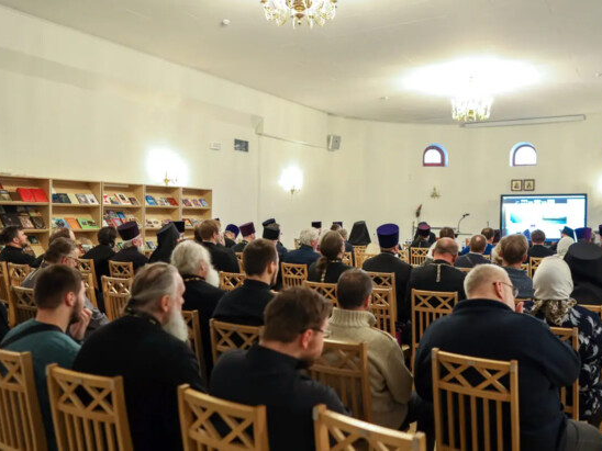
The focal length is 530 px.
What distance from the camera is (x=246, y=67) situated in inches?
388

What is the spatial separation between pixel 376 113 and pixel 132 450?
43.1 feet

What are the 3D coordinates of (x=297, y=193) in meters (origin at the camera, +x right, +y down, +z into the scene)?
(-0.09, -0.79, 13.17)

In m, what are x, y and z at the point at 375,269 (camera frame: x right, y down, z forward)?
(0.68, 0.40, 4.86)

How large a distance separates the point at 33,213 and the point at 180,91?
138 inches

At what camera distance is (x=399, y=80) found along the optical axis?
10577 mm

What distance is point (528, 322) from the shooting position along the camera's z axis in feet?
7.17

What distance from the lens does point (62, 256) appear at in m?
3.91

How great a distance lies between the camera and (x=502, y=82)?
10558 mm

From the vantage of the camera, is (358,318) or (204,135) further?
(204,135)

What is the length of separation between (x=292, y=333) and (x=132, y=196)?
8.00 metres

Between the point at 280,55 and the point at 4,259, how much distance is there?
17.9 ft

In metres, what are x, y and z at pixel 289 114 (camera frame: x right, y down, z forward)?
(-0.27, -2.65, 12.71)

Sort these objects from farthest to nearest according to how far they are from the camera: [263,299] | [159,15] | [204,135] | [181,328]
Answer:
[204,135] → [159,15] → [263,299] → [181,328]

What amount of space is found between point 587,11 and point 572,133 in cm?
790

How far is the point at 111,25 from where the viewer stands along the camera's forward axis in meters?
7.80

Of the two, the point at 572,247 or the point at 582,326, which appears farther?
the point at 572,247

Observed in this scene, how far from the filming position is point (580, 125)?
542 inches

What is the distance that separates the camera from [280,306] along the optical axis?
5.60 ft

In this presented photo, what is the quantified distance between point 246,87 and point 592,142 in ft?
29.7

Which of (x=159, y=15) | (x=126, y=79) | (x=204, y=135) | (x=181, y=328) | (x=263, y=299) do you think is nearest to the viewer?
(x=181, y=328)

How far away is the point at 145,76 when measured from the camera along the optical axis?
29.9ft
